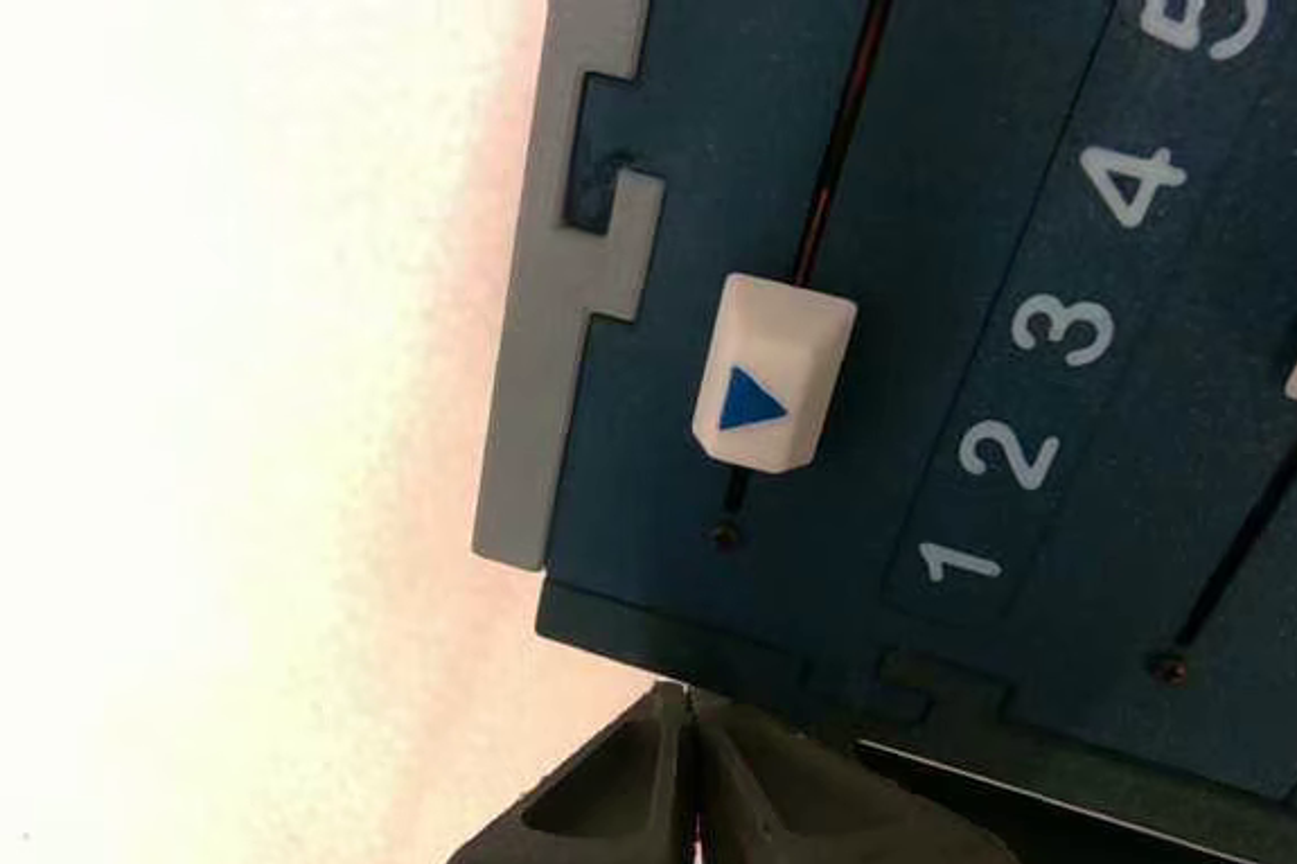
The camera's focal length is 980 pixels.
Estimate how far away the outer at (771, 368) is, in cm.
9.4
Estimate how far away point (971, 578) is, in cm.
10.9
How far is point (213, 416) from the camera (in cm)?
23.6
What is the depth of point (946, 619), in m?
0.112
